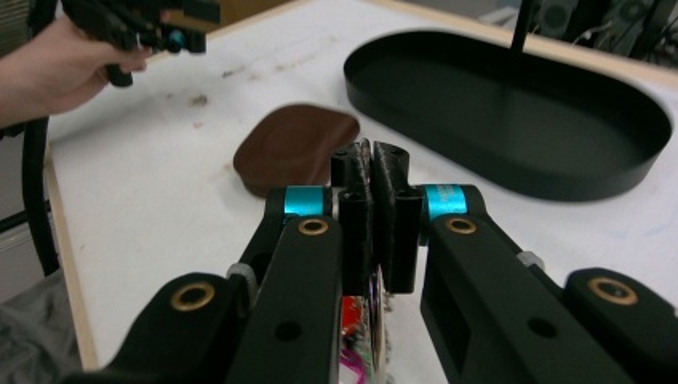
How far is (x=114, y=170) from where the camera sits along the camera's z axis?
34.9 centimetres

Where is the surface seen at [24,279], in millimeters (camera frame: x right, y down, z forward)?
(-1090, 304, 1198)

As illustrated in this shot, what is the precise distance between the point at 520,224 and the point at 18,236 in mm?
1780

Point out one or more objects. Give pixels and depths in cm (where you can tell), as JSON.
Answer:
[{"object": "tray", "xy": [512, 172], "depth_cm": 25.0}, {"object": "tags", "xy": [360, 340]}]

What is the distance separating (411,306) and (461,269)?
0.161m

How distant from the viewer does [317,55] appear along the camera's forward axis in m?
0.472

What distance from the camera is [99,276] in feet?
0.852

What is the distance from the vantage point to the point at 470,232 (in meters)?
0.072

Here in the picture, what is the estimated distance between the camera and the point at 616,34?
1355 millimetres

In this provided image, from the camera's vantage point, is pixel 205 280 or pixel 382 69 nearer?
pixel 205 280

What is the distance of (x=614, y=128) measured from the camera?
293 mm

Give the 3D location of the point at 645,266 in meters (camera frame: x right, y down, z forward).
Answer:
(0.186, 0.046, 0.210)

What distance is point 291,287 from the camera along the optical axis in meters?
0.058

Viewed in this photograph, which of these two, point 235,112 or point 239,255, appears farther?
point 235,112

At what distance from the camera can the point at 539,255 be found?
0.736 feet

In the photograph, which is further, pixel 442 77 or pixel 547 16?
pixel 547 16

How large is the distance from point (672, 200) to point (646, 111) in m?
0.081

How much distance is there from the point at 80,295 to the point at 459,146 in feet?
1.001
